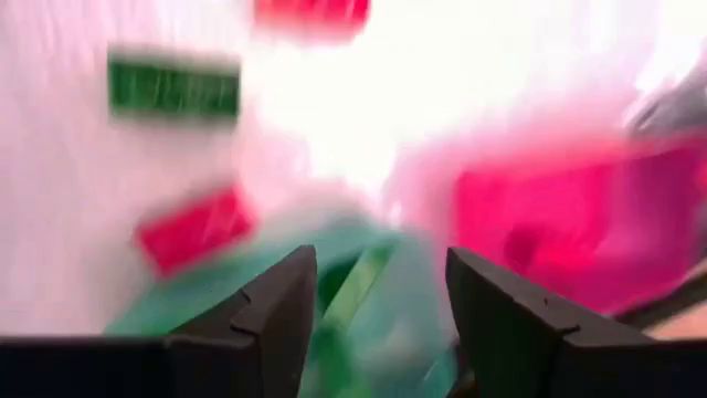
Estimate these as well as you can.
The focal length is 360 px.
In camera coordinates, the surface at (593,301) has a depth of 29.5 centimeters.
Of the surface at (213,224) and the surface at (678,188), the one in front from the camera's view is the surface at (213,224).
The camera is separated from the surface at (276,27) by 21.9 centimeters.
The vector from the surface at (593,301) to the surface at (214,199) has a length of 30.7 centimeters.
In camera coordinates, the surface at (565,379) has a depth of 6.0 centimeters.
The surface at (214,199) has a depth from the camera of 21.2 centimeters.
